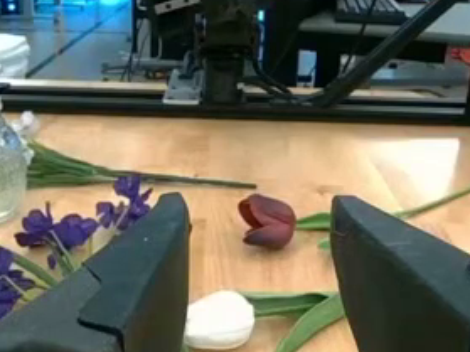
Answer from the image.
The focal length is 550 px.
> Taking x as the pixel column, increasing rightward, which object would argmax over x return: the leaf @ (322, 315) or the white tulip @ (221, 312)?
the leaf
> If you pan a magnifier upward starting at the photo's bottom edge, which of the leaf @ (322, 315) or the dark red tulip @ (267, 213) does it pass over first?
the leaf
